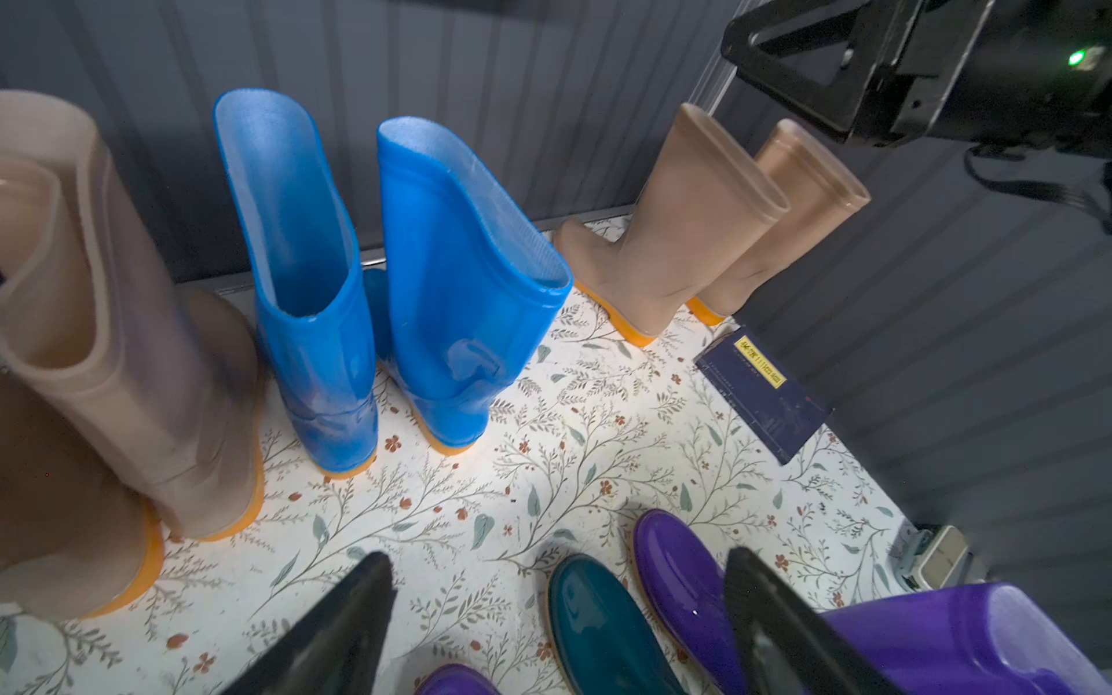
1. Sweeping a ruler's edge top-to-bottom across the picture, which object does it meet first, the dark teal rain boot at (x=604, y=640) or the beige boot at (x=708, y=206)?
the beige boot
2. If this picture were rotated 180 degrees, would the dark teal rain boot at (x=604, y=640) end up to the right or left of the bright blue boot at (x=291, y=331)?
left
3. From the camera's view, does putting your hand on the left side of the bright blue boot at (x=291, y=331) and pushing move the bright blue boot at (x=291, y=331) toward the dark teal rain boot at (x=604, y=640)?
yes
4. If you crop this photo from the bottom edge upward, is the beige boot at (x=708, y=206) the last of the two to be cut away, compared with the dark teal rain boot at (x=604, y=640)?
yes
